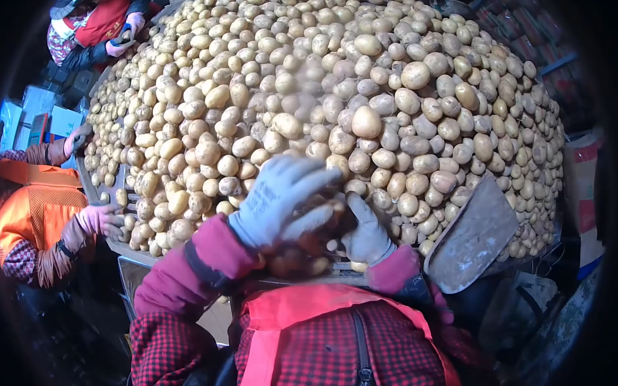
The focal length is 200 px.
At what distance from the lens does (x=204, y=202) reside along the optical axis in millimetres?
356

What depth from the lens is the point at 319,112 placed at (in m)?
0.367

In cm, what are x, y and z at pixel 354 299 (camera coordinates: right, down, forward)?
(4.8, 11.1, 18.8)

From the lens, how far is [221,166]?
1.134 feet

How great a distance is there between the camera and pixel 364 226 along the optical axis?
31.1cm

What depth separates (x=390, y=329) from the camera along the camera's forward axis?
0.167 meters

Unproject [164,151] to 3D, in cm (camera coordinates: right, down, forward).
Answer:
(-29.0, -8.6, 32.8)

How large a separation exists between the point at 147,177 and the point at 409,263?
20.94 inches

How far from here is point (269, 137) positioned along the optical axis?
381 mm

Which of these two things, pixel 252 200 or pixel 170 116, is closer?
pixel 252 200

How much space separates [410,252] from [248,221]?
26.5 cm

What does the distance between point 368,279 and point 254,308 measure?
0.706 feet

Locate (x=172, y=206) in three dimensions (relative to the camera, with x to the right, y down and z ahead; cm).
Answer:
(-27.3, 2.6, 34.2)

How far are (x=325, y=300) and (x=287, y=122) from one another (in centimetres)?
30.3

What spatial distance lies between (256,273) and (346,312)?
0.254m

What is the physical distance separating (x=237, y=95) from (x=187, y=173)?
0.190 meters

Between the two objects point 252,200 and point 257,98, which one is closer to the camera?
point 252,200

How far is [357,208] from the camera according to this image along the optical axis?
1.016ft

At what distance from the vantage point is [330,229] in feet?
1.121

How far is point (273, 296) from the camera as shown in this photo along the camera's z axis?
0.245 meters
